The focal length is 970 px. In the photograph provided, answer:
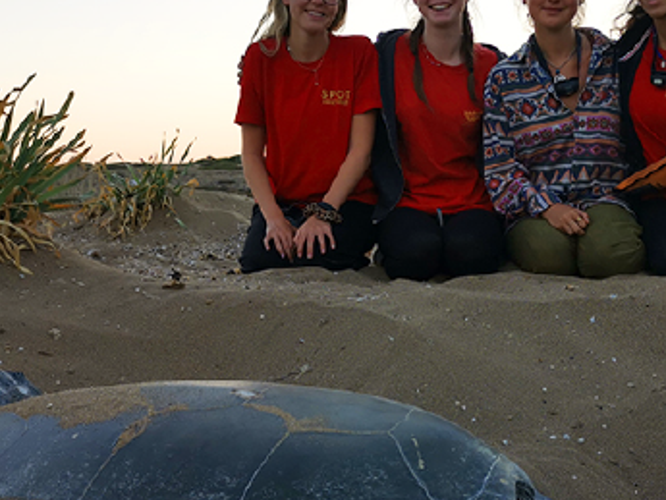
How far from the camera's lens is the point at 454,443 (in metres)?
2.00

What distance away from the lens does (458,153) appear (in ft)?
14.8

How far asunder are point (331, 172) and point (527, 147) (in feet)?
3.14

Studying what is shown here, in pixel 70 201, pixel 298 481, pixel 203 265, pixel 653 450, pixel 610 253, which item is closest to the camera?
pixel 298 481

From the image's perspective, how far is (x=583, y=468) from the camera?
269 cm

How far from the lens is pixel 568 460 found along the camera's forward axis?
8.92 feet

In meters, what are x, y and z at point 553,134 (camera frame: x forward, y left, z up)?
(4.22, -0.97, 0.51)

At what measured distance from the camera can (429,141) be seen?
14.7ft

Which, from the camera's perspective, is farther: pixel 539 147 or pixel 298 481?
pixel 539 147

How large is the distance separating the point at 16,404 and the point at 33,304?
1.91 metres

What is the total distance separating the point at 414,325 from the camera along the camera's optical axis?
3.52m

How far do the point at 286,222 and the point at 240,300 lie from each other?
0.76 metres

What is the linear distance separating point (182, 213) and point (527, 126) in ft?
12.8

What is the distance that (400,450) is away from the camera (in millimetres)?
1937

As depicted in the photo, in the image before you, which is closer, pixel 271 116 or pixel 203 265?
pixel 271 116

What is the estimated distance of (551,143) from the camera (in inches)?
168

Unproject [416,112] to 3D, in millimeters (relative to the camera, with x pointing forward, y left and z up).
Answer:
(4422, -380, 622)

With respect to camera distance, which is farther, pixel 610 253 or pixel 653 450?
pixel 610 253

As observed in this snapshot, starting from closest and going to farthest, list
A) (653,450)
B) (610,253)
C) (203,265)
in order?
(653,450) < (610,253) < (203,265)

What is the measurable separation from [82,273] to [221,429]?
2729 mm

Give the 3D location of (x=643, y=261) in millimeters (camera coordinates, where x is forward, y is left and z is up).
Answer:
(4131, -1359, -48)

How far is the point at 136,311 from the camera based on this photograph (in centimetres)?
406

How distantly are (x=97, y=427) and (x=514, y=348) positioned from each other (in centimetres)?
176
